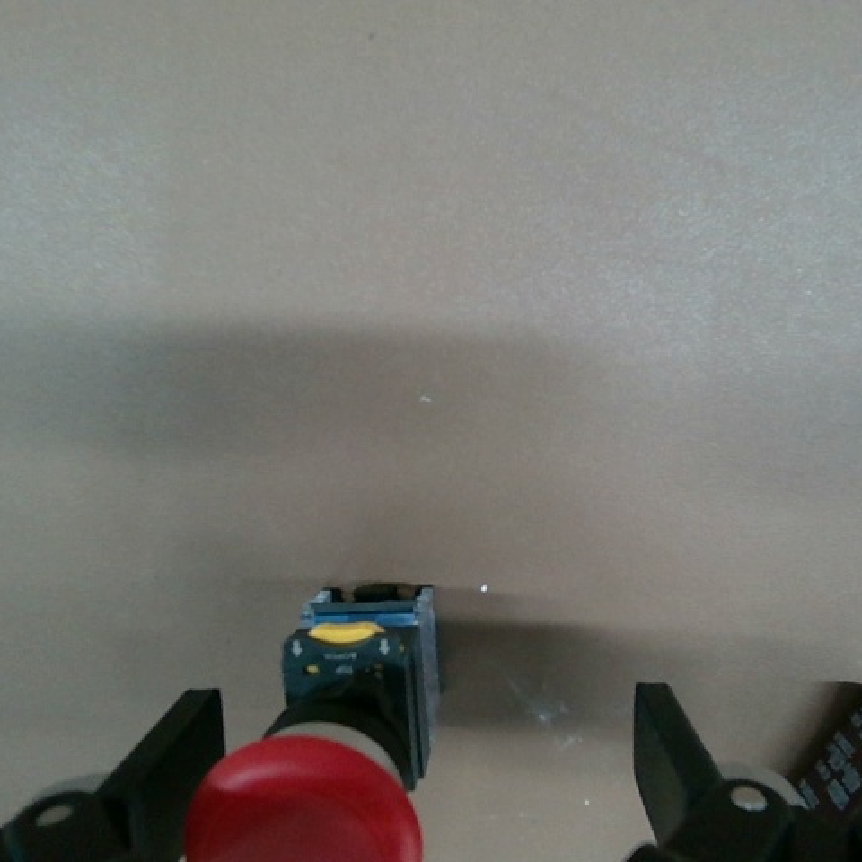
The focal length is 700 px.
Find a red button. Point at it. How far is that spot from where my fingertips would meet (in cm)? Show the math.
Where the fingertips would meet: at (432, 701), depth ≈ 16.4 cm
Red button: at (306, 818), depth ≈ 10.3 cm
Forward = object depth − fingertip depth = 10.3 − 16.4 = -6.1 cm
Right of the fingertips ≈ -1.5 cm
Down from the fingertips ≈ -0.6 cm
Total distance = √(forward² + right² + down²) = √((-6.1)² + (-1.5)² + (-0.6)²) = 6.3 cm
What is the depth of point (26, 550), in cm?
18.2
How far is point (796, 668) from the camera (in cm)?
18.0
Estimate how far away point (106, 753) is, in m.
0.192
